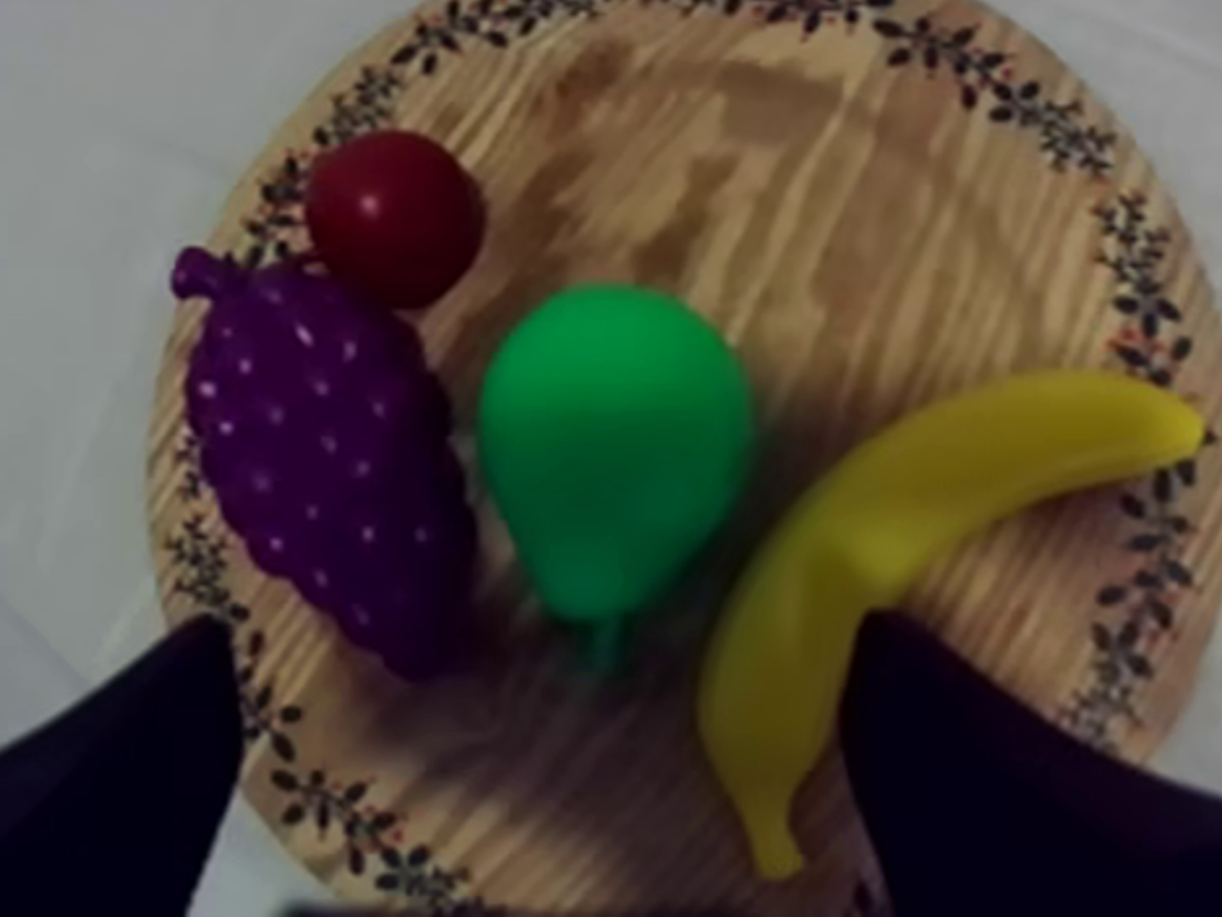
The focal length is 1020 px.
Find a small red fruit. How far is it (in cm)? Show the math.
Pixel: (392, 218)
Endpoints: (330, 151), (458, 279)
Apparent span = √((458 - 330)² + (279 - 151)²) = 181 px
Actual span ≈ 5.2 cm
Depth = focal length × actual span / apparent span = 1020 × 5.2 / 181 = 29.3 cm
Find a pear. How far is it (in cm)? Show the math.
Pixel: (617, 445)
Endpoints: (517, 554), (704, 319)
Apparent span = √((704 - 517)² + (554 - 319)²) = 300 px
Actual span ≈ 7.2 cm
Depth = focal length × actual span / apparent span = 1020 × 7.2 / 300 = 24.5 cm
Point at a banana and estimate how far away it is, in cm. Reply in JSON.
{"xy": [902, 549], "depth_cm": 23.3}
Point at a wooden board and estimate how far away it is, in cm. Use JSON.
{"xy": [902, 194], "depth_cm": 27.5}
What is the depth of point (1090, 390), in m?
0.232
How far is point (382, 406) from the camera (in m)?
0.255
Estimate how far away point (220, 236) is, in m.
0.321
